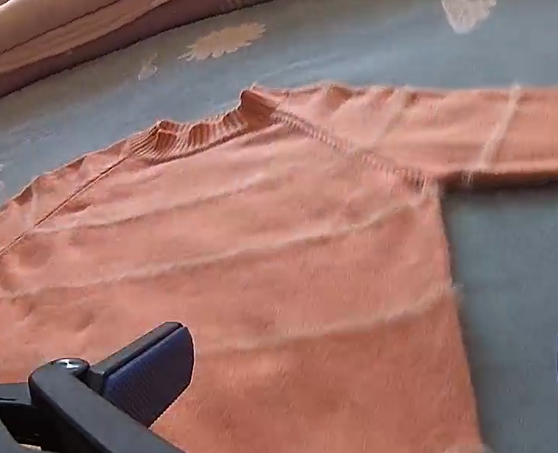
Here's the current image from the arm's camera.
dist the spot at x=463, y=81 to the spot at x=123, y=266 (inches):
13.7
dist the spot at x=97, y=383 to the spot at x=258, y=298 (inches):
10.8
dist the spot at x=504, y=301 to the spot at x=117, y=245 (inches):
12.9
estimated depth of the spot at x=258, y=298 (inches):
14.4
proximity winner the spot at x=123, y=266 vs the spot at x=357, y=35:
spot at x=123, y=266
depth reading for the spot at x=463, y=81 (inches):
19.8
depth margin the spot at x=504, y=301 over the spot at x=97, y=383 (inches):
8.0
the spot at x=117, y=245 depth value (inches):
19.2
